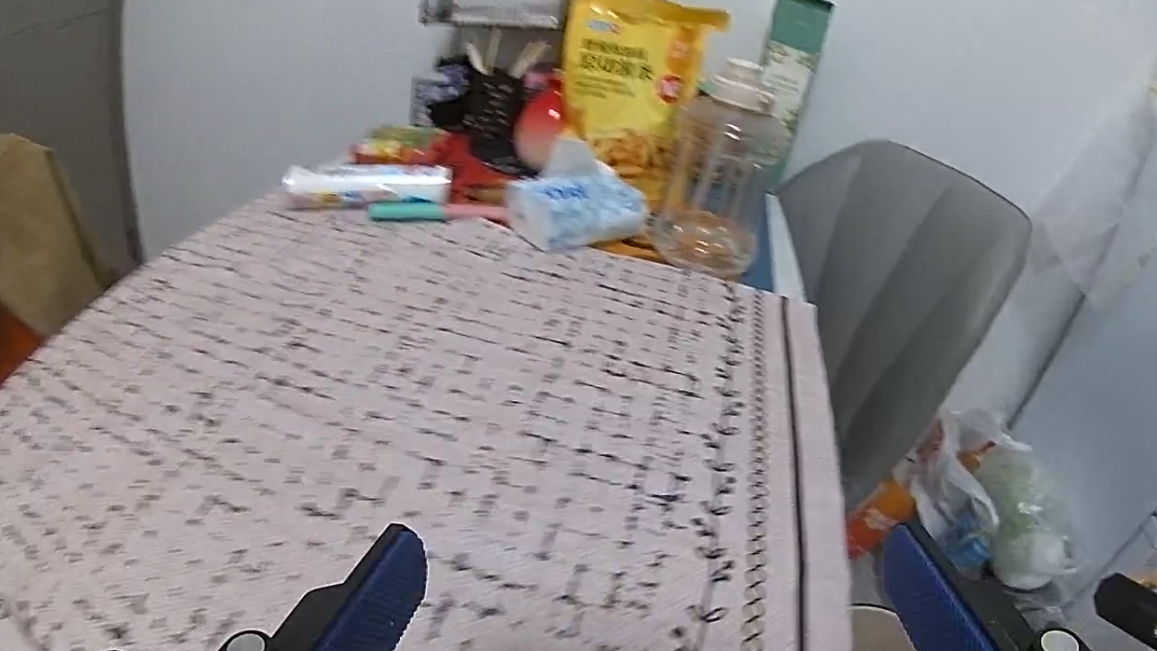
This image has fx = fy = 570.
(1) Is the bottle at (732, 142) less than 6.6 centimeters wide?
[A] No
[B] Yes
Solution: A
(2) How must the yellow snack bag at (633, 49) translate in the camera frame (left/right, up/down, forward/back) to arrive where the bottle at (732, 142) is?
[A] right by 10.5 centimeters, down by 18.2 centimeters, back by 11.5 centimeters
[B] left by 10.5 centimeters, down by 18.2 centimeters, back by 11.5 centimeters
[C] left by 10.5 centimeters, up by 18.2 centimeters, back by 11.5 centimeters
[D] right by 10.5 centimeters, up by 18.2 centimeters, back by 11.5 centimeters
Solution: A
